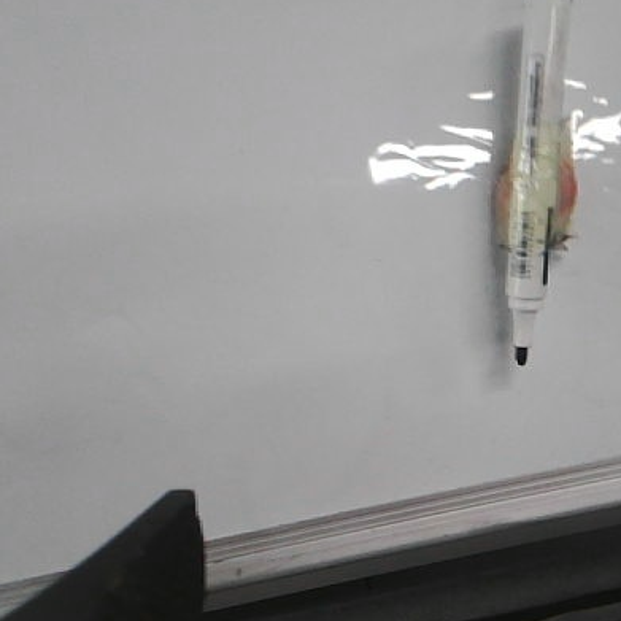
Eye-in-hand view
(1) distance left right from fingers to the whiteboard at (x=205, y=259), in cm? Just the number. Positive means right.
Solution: -7.5
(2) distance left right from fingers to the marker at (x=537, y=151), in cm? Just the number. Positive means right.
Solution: +4.3
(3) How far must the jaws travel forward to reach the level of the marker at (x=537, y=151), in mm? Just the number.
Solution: 172
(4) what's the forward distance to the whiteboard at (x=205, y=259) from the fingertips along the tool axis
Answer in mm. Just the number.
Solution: 178
